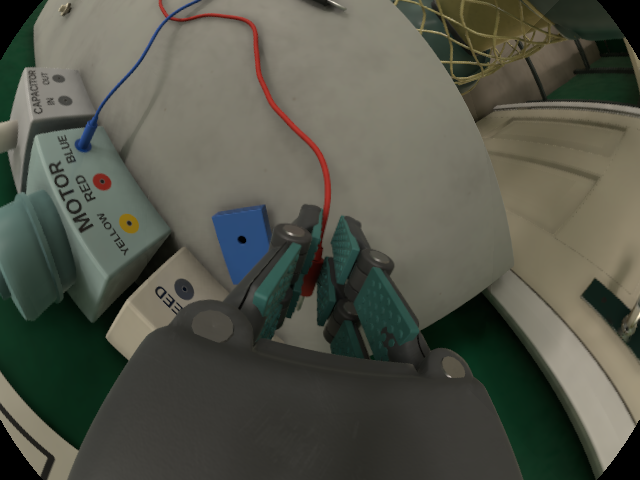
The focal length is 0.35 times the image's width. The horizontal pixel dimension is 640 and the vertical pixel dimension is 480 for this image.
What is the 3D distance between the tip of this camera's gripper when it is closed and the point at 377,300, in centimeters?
6.0

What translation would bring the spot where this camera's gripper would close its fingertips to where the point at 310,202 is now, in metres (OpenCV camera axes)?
(-0.008, -0.043, 0.059)

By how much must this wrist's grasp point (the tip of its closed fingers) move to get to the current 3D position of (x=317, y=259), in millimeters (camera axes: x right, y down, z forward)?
(-1, 1, 14)

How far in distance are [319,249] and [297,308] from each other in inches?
1.99

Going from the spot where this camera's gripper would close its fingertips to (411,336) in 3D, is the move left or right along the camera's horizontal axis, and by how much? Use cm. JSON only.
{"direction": "right", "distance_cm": 2.7}

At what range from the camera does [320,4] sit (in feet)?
0.367

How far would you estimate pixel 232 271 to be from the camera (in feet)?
0.657

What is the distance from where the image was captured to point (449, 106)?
0.485 feet

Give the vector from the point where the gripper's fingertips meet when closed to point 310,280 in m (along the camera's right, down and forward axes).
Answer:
(-0.006, 0.016, 0.016)

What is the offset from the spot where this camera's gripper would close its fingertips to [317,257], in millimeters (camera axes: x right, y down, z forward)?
(-1, 0, 14)

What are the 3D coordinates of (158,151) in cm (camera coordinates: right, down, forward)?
(-15.9, -8.7, 16.5)

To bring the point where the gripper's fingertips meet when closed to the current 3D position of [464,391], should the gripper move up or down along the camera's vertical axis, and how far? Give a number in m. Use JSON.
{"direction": "down", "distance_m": 0.022}

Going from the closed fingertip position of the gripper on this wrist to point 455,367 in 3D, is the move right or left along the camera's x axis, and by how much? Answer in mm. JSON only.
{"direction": "right", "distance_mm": 35}

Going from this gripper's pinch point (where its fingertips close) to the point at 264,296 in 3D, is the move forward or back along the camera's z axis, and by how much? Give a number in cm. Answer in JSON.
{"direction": "back", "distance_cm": 7.9}

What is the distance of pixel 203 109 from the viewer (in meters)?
0.152

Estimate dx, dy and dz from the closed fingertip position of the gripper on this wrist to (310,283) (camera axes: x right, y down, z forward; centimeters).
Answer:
(-0.6, 1.8, 1.7)

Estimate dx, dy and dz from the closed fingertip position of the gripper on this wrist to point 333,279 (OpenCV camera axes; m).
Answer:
(0.008, 0.011, -0.007)

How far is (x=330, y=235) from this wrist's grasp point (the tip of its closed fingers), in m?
0.074
